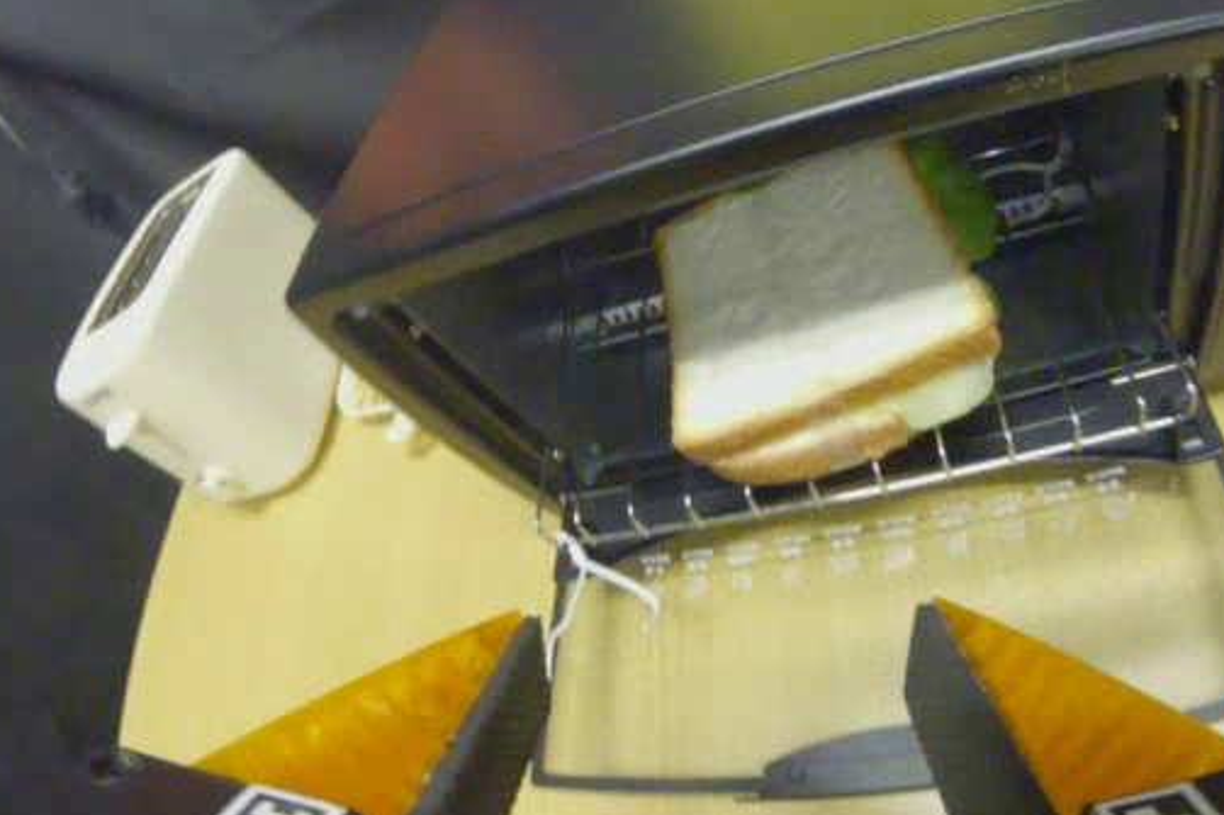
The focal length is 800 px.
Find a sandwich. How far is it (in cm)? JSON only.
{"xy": [828, 319], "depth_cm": 22.5}
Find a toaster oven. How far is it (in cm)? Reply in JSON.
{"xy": [860, 40], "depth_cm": 19.3}
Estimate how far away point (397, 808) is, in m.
0.079
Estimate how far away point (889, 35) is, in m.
0.190
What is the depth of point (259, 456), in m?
0.431
